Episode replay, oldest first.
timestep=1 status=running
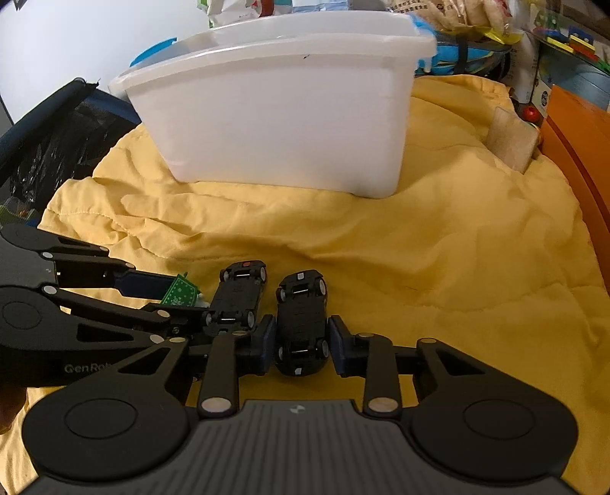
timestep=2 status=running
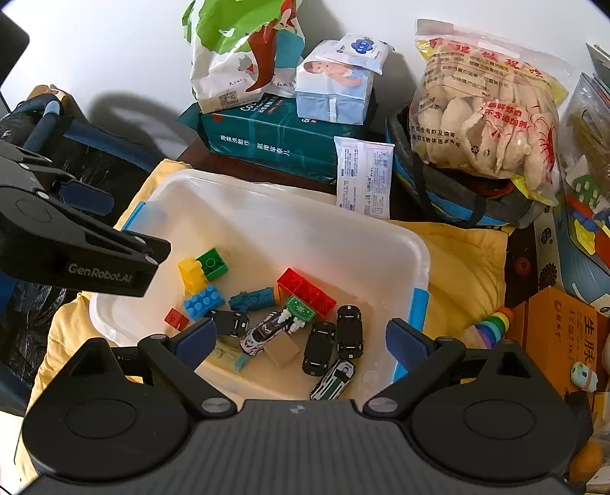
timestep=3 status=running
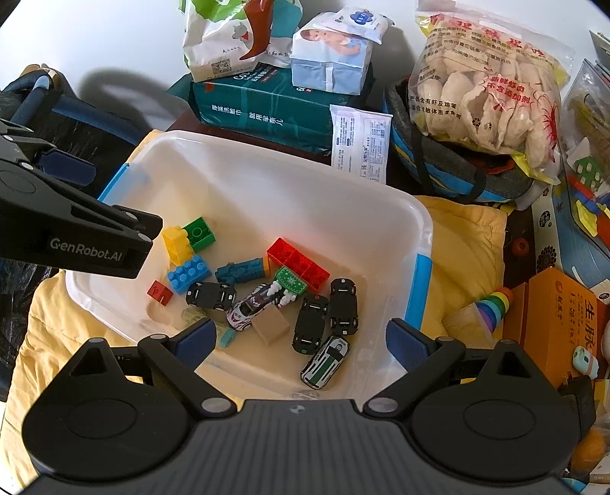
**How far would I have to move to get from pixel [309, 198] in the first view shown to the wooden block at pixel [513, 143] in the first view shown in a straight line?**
23.7 cm

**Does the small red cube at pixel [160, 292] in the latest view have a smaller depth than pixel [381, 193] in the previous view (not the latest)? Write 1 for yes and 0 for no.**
1

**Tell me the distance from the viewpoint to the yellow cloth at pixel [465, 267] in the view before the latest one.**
34.5 cm

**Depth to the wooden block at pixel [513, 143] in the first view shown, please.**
22.9 cm

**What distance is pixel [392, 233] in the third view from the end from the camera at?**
20.8 cm

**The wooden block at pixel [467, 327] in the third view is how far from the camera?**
28.1 cm

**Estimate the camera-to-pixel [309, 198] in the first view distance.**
24.5 cm

